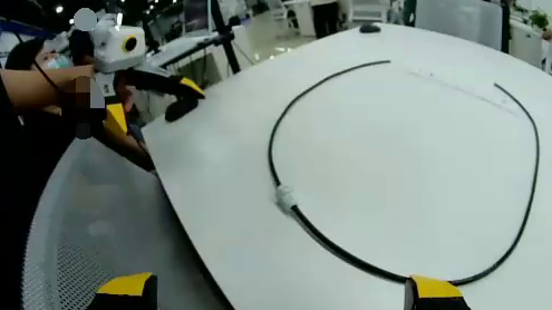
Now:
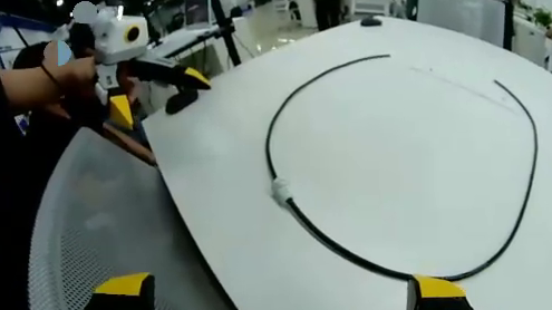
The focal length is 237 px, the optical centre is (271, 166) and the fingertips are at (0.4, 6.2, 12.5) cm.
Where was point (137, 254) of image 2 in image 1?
[137, 261]
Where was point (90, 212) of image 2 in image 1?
[88, 219]
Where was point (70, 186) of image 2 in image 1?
[68, 193]
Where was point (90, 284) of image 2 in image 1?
[89, 291]
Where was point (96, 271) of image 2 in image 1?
[95, 279]
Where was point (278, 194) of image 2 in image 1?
[282, 201]
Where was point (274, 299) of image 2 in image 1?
[278, 306]
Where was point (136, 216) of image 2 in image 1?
[135, 224]
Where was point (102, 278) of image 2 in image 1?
[101, 283]
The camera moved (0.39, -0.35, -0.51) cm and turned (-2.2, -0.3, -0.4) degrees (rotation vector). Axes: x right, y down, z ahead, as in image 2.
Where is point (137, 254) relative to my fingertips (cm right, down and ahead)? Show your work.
In image 1: (137, 261)
Lens distortion: too large to triangulate
Estimated depth: about 23.4 cm
Right of the camera: about -15.9 cm
Down from the camera: about 10.5 cm
From the fingertips = (right, down, depth) - fingertips = (-15.9, 10.5, 23.4) - (0.4, 6.2, 12.5) = (-16.3, 4.3, 10.9) cm
Would the fingertips close on that exact spot? no
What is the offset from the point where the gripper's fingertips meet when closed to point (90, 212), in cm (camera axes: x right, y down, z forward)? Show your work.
In image 1: (88, 219)
Lens distortion: too large to triangulate
Estimated depth: about 21.8 cm
Right of the camera: about -21.6 cm
Down from the camera: about 5.5 cm
From the fingertips = (right, down, depth) - fingertips = (-21.6, 5.5, 21.8) - (0.4, 6.2, 12.5) = (-22.0, -0.7, 9.3) cm
Would the fingertips close on that exact spot? no
